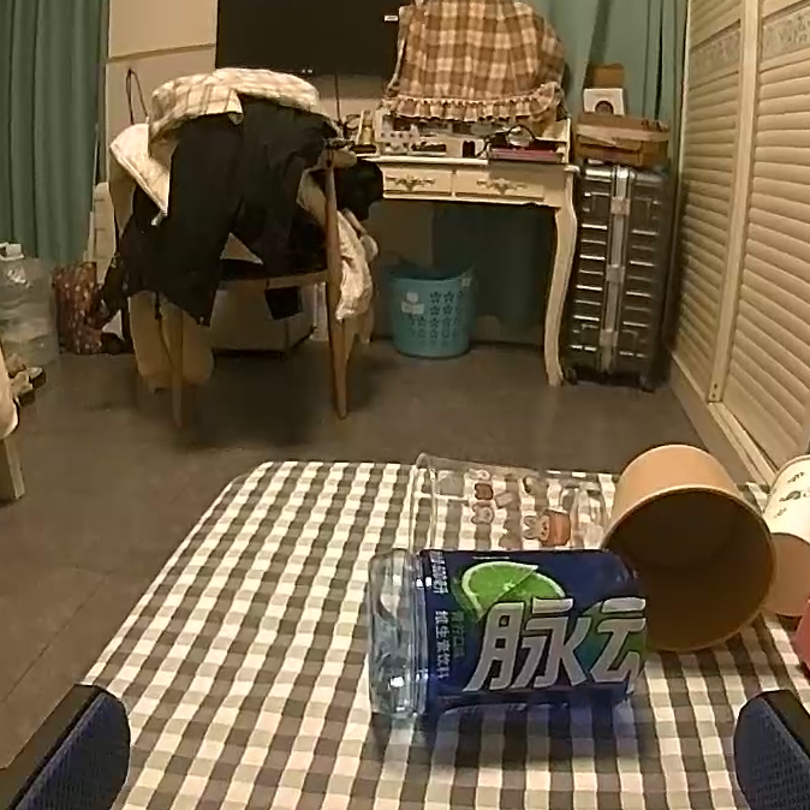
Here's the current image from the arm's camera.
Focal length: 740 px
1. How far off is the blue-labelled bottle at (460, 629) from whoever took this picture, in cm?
27.6cm
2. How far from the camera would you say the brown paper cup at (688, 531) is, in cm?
37.5cm
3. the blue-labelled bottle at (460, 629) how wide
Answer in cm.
6.1cm
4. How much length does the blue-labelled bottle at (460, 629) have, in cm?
10.9cm
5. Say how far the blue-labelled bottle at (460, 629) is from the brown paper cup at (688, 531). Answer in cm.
16.2cm
